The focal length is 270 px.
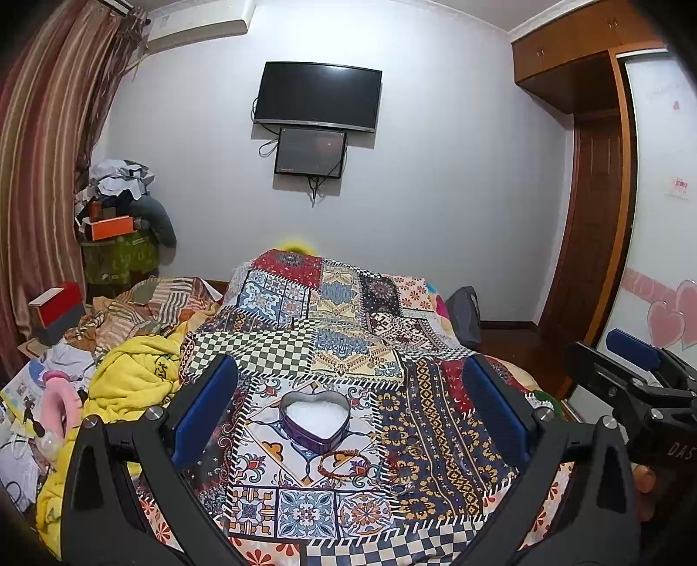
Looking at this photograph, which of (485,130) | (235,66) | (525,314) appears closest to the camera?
(235,66)

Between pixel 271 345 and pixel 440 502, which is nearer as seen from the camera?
pixel 440 502

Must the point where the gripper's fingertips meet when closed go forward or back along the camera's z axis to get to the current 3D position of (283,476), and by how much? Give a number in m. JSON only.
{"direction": "forward", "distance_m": 0.118}

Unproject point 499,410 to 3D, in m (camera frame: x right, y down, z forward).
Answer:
(0.052, 0.045, 0.074)

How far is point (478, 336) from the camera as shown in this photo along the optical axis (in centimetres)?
159.5

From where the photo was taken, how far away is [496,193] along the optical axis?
162.7cm

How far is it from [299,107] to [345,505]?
169.9 centimetres

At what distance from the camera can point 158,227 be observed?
1.358 m

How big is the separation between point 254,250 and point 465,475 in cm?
163.8

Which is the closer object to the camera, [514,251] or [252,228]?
[252,228]

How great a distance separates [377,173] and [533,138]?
1.342 metres

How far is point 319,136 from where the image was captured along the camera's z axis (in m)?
1.380

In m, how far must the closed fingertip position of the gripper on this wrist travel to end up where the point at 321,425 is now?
0.246

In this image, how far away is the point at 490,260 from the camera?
179.5cm

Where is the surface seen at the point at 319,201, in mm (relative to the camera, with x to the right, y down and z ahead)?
(-186, -482, 1576)

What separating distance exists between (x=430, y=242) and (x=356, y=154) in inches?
29.39

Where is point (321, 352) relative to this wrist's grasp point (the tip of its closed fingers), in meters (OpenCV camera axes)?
(-0.053, 0.101, 0.360)

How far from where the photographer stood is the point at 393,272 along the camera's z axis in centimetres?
177.1

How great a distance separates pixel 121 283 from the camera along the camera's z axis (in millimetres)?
1125

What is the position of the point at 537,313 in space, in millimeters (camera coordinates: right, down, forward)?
(1704, 298, 1987)

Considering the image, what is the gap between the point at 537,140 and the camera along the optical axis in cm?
150.5

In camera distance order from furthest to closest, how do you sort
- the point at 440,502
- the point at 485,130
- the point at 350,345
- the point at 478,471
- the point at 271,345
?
1. the point at 485,130
2. the point at 350,345
3. the point at 271,345
4. the point at 478,471
5. the point at 440,502

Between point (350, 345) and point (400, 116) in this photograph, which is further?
point (400, 116)

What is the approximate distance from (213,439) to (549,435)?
15.41 inches

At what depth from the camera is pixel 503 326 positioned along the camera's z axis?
199.9cm

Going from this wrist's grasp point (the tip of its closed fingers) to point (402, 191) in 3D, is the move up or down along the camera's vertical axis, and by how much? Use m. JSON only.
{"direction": "up", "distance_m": 0.593}

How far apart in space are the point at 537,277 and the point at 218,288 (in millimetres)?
2329
